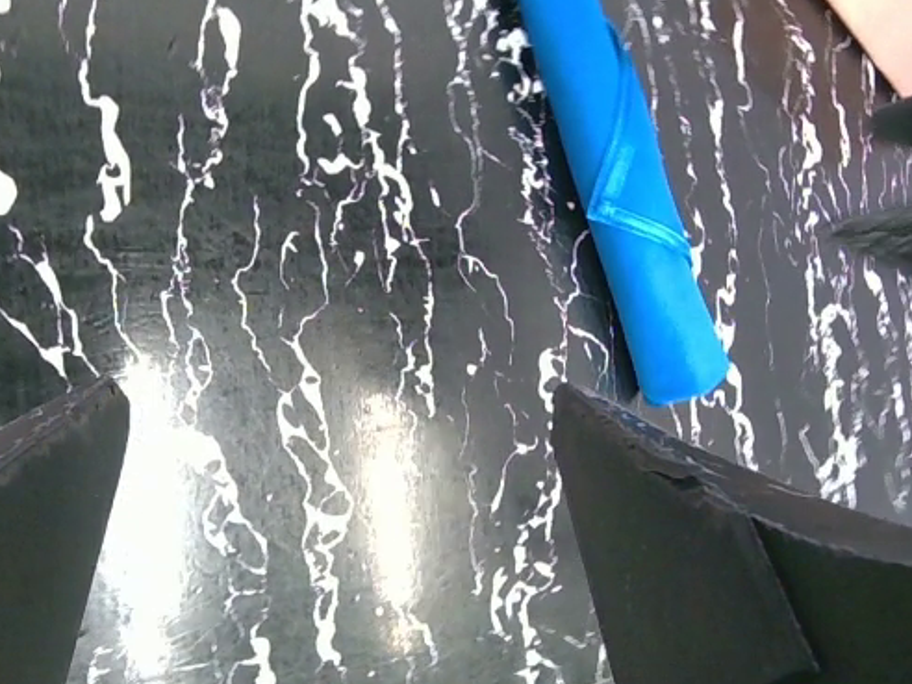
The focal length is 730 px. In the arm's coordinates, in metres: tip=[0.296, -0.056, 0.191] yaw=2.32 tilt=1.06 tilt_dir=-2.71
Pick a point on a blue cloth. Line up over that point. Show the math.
Blue cloth: pixel (582, 60)
Spot straight below the gripper: (136, 387)
Error right in the picture ≈ 0.232 m
Error up in the picture ≈ 0.188 m
Picture right, in the arm's axes = (cos(yaw), sin(yaw)) = (cos(2.32), sin(2.32)) = (-0.681, 0.732)
Picture up, in the arm's axes = (-sin(yaw), cos(yaw)) = (-0.732, -0.681)
Move = error right · picture right + error up · picture up = 0.232 · (-0.681, 0.732) + 0.188 · (-0.732, -0.681) = (-0.296, 0.042) m
Target = tip + move = (0.296, -0.056) + (-0.296, 0.042) = (0.000, -0.014) m
Length of the move = √((-0.296)² + 0.042²) = 0.299 m
Lined up before the move (within 0.02 m)? 0.299 ≥ 0.02, so no
